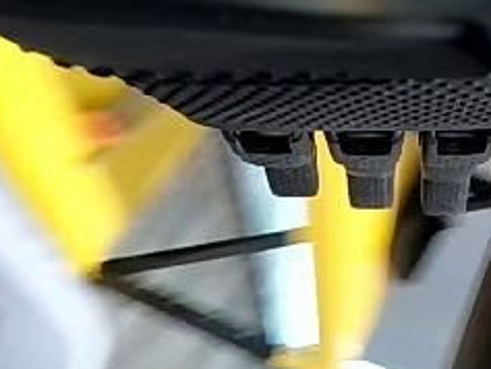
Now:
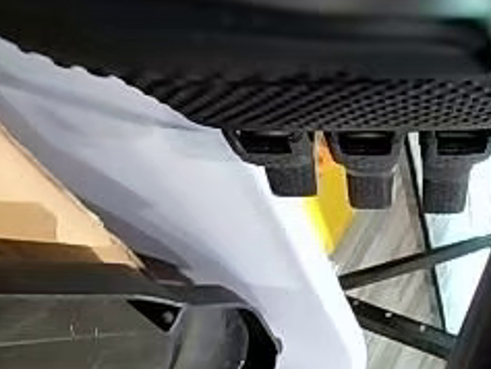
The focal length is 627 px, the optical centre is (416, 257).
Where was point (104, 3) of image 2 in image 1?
on the gripper
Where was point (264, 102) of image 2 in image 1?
on the gripper
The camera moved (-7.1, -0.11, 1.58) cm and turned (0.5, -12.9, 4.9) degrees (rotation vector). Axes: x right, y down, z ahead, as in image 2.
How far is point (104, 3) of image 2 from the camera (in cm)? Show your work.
Match in image 1: it moves with the camera, so can't triangulate
Depth ≈ 5.4 cm
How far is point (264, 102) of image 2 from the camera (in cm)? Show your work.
Match in image 1: it moves with the camera, so can't triangulate
Depth ≈ 8.5 cm
